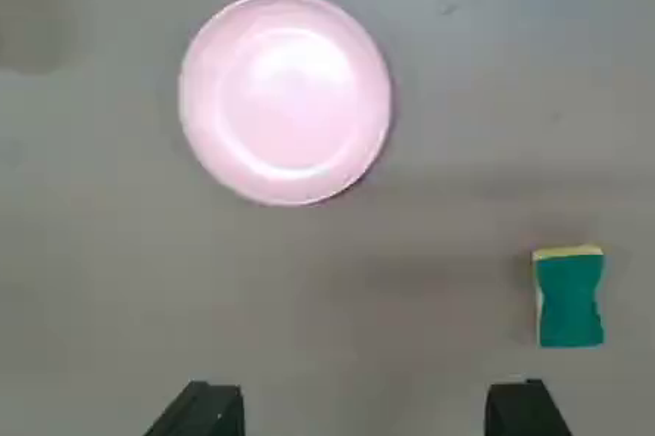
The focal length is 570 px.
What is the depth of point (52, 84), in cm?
56.2
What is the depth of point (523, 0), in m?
0.536
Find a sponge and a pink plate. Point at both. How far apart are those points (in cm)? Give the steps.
Sponge: at (570, 293), depth ≈ 57.6 cm
Pink plate: at (286, 97), depth ≈ 55.8 cm
Offset in the image plane ≈ 34.4 cm
Depth offset = 57.6 − 55.8 = 1.8 cm
Distance = √(offset in the image plane² + depth offset²) = √(34.4² + 1.8²) = 34.4 cm
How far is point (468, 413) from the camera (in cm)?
64.4
